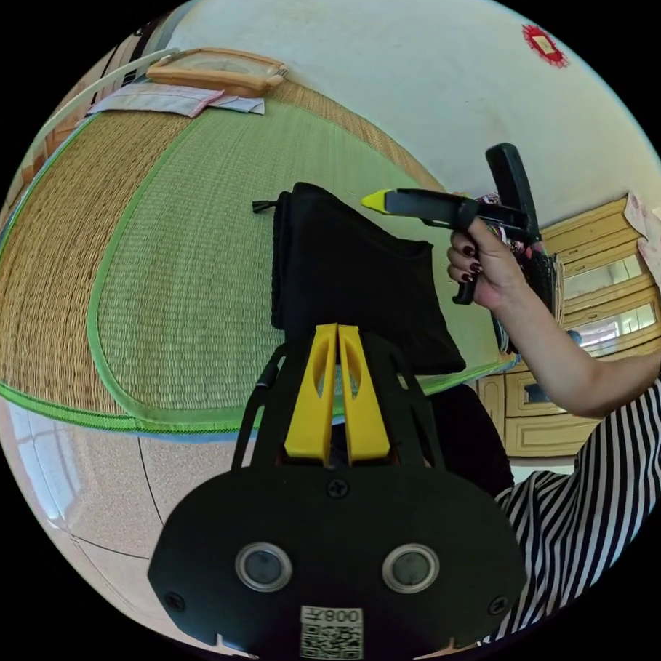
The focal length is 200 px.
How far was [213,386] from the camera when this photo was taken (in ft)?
0.651

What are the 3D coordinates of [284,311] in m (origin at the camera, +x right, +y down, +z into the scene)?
(-0.055, -0.023, 0.241)

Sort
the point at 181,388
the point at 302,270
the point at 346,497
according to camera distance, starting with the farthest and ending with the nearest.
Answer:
1. the point at 302,270
2. the point at 181,388
3. the point at 346,497

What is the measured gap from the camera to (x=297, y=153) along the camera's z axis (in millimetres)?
348

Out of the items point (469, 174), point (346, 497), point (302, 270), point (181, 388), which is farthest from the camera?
point (469, 174)

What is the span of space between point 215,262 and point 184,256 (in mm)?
42

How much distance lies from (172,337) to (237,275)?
110 mm

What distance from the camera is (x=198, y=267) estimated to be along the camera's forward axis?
0.701 feet

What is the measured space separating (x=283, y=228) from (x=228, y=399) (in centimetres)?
23.0

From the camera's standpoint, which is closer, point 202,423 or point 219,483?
point 219,483

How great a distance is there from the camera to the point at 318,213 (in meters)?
0.276

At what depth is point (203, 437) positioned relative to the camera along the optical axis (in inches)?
7.35

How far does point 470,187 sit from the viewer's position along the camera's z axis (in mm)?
1000

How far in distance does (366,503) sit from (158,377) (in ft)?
0.743

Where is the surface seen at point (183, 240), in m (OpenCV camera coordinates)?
(-0.187, -0.115, 0.206)

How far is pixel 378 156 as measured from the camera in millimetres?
555

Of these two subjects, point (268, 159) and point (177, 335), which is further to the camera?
point (268, 159)

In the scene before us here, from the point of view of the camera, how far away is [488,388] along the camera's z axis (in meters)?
1.795

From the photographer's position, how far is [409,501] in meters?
0.041

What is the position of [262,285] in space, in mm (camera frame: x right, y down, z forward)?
(-90, -59, 258)

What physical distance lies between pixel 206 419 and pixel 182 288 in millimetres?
150

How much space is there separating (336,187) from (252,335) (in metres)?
0.360
